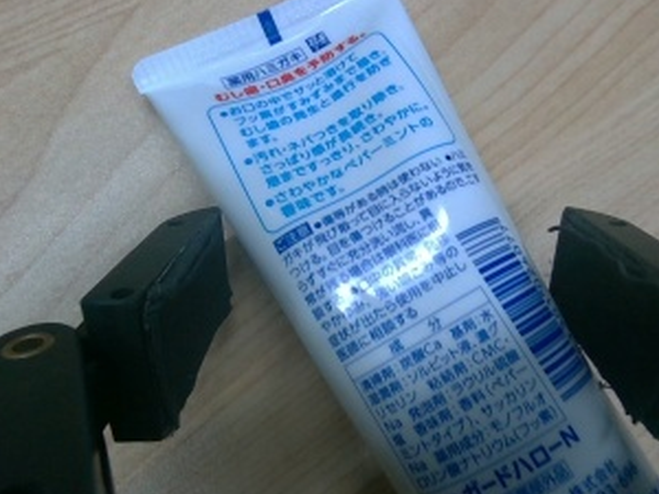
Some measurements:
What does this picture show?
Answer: It shows a white toothpaste tube with Japanese text lying on a wooden surface between two black gripper fingers.
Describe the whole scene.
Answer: A white tube of toothpaste with blue and red Japanese printing lies at an angle on a light wood-grain surface. Black gripper fingers reach in from the left and right sides, with the tube between them. Light reflects brightly off the middle of the tube.
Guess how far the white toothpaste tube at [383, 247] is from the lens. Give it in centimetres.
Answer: 8.4 cm
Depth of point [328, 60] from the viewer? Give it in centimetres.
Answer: 10.5 cm
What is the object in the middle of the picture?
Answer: A white toothpaste tube
